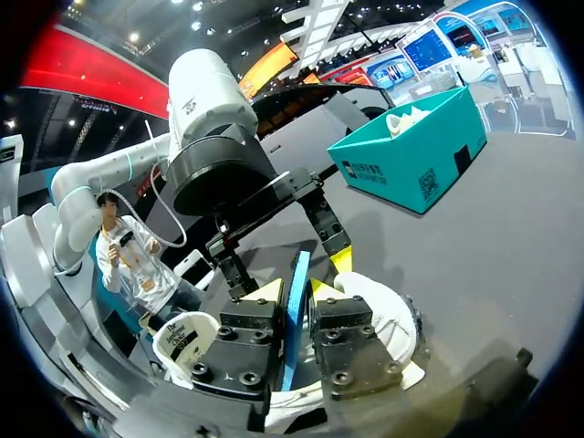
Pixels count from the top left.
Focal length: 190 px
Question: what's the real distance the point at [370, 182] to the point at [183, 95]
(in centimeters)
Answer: 40.7

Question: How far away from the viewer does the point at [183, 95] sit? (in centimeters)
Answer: 17.1

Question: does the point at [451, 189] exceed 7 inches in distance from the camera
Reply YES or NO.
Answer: YES

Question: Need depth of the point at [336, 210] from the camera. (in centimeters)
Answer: 53.0

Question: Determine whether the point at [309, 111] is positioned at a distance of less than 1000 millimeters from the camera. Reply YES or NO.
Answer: NO

